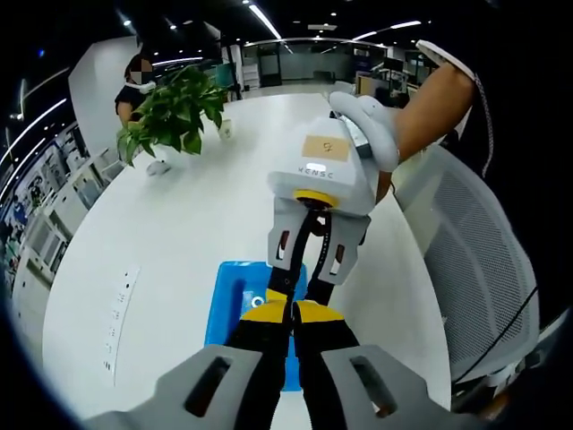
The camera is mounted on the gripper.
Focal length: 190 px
Operator: How far apart are point (332, 66) and point (221, 328) in real space, point to point, in centimeters?
Robot: 666.9
Operator: If you measured from the camera, how much farther would point (332, 66) be than point (413, 239), in centimeters?
Robot: 420.2
Operator: Work out how much farther point (407, 73) lies from the camera than point (136, 169) does. I need it in centimeters.
Robot: 262.1
Operator: Find the distance between point (360, 230) and the camera. I need it in centimeters.
Robot: 14.6
Operator: Give me the depth of point (162, 176). I need it in centimeters.
Robot: 56.2
